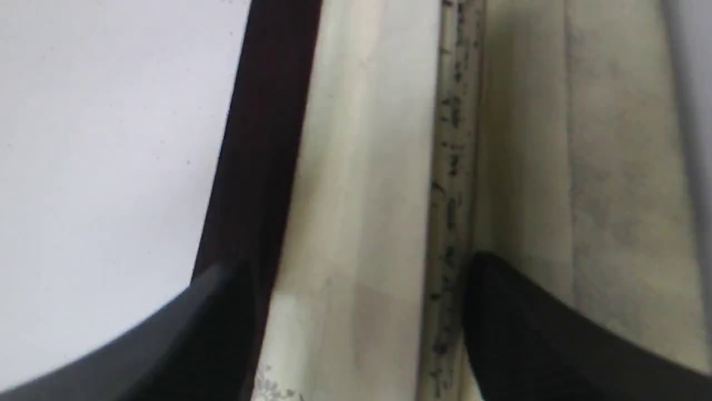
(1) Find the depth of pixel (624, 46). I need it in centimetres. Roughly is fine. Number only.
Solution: 11
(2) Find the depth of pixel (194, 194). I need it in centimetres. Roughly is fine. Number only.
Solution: 16
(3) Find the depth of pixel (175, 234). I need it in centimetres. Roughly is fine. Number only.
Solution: 16
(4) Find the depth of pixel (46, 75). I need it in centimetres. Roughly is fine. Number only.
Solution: 18
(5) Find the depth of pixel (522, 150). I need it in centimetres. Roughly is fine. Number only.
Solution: 11
